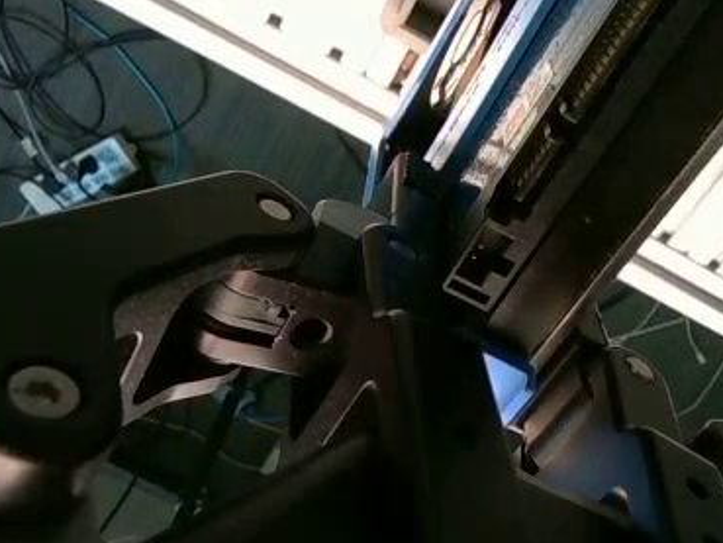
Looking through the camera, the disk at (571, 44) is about 4 inches away.
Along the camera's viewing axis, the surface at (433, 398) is 3 inches out.
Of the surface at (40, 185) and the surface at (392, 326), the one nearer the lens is the surface at (392, 326).
